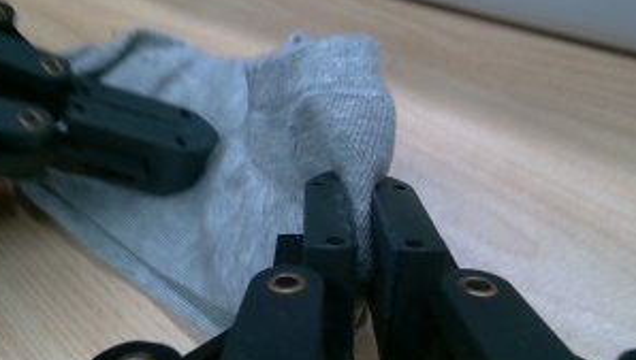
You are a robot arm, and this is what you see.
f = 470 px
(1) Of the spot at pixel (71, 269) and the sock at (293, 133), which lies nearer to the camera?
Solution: sock at (293, 133)
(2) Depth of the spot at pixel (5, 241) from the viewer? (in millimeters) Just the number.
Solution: 155
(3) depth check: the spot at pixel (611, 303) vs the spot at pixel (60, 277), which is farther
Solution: spot at pixel (60, 277)
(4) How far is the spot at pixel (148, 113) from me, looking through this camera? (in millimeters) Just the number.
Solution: 117
